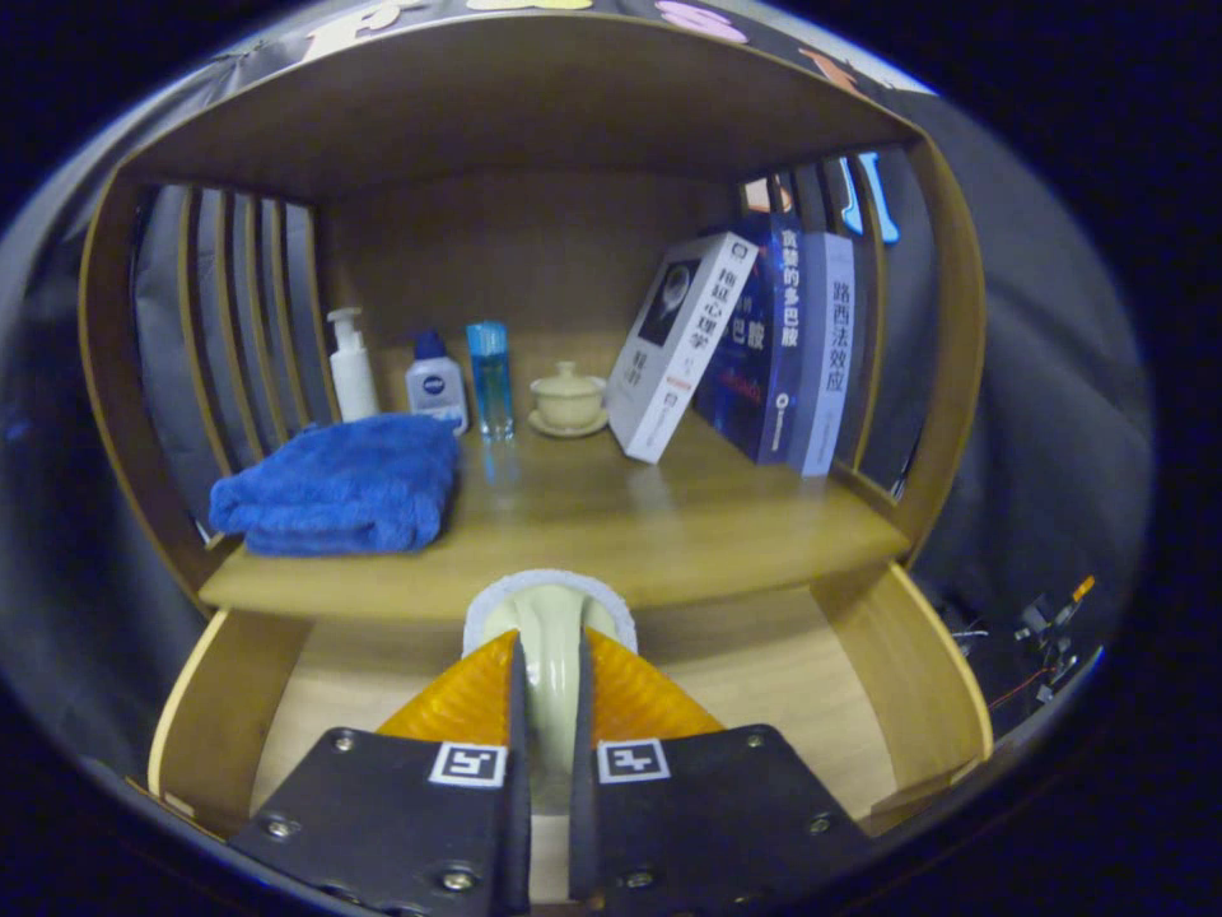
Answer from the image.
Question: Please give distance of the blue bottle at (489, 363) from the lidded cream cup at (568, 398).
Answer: My estimate is 0.087 m.

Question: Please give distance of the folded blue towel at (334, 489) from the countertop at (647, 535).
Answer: My estimate is 0.210 m.

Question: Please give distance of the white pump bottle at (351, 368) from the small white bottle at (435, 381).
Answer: My estimate is 0.096 m.

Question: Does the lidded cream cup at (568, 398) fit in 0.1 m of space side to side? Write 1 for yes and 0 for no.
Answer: 1

